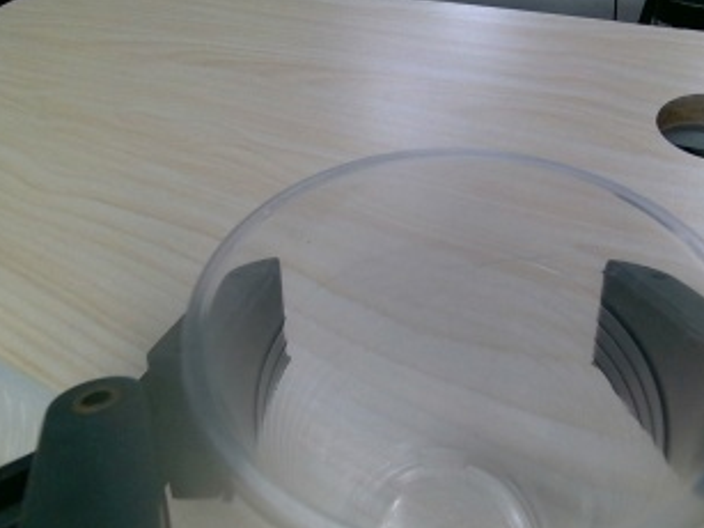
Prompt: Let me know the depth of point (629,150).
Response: The camera is 8.1in from point (629,150).

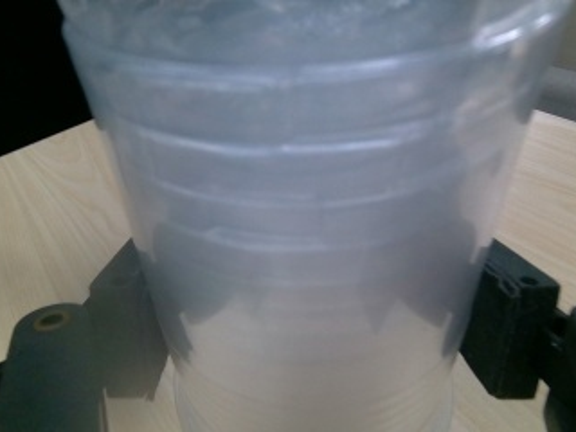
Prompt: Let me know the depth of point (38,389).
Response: The camera is 2.0in from point (38,389).

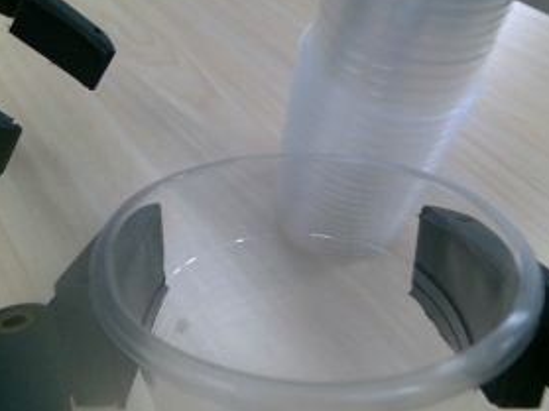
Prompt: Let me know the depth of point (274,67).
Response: The camera is 12.4in from point (274,67).

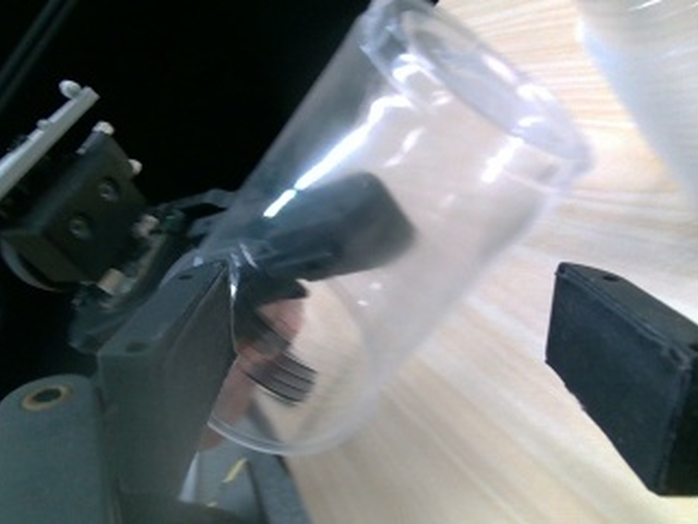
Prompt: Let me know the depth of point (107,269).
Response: The camera is 6.9in from point (107,269).

